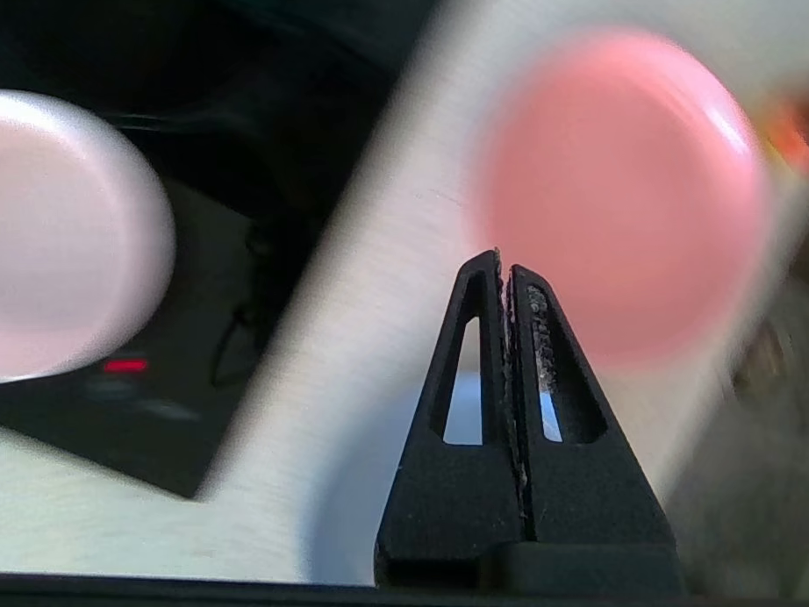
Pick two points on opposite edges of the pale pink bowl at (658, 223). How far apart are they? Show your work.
Real span ≈ 20.7 cm
Opposite edges: (527, 74), (732, 307)
Span in pixels = √((732 - 527)² + (307 - 74)²) = 310 px
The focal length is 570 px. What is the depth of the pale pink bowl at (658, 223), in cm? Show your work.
Depth = focal length × real span / span in pixels = 570 × 20.7 / 310 = 38.1 cm
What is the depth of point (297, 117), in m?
0.33
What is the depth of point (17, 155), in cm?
29.3
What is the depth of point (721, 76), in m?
0.39
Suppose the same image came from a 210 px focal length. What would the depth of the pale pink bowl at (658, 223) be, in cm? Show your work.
Depth = focal length × real span / span in pixels = 210 × 20.7 / 310 = 14.0 cm
